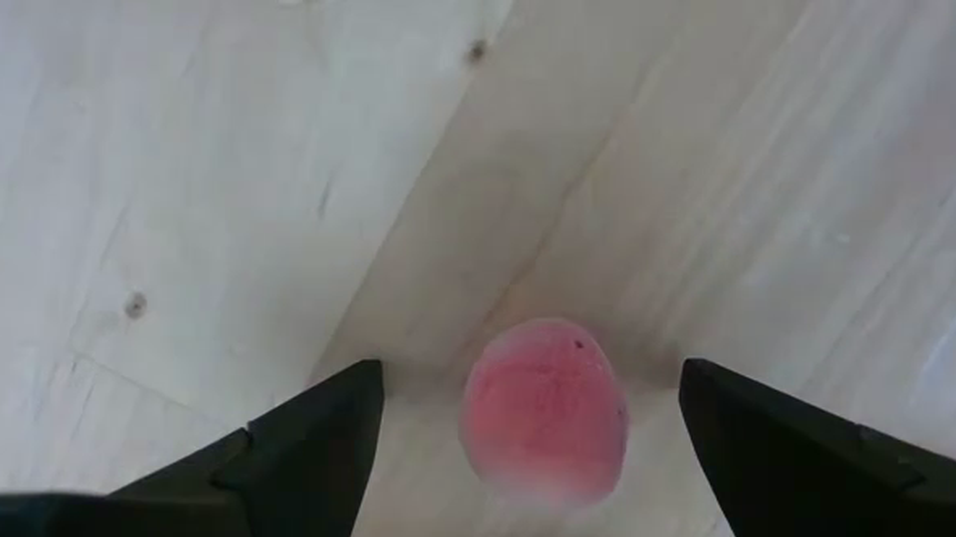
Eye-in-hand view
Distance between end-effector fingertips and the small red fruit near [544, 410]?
0.9 inches
